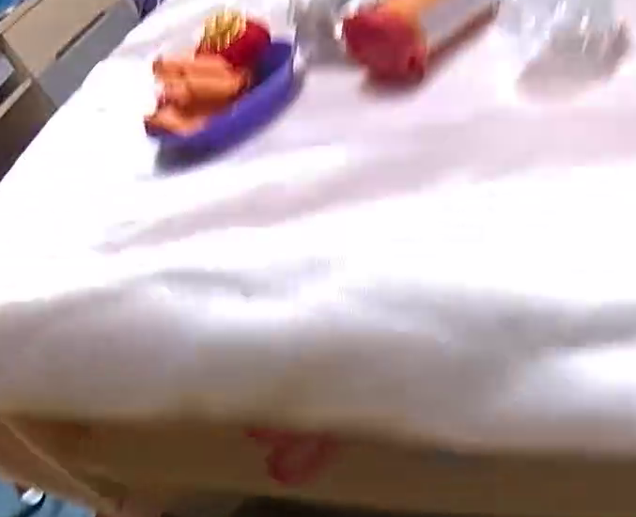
Checking: how far is pixel <335, 205> from my camera right now?

roughly 17 cm

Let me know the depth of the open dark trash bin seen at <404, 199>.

not in this picture

Not the pixel distance, the real one: how far is the red-capped orange tube seen at <426, 6> from pixel <100, 312>?

roughly 16 cm

What's the spatial distance between pixel <289, 378> and pixel <629, 461>?

roughly 9 cm

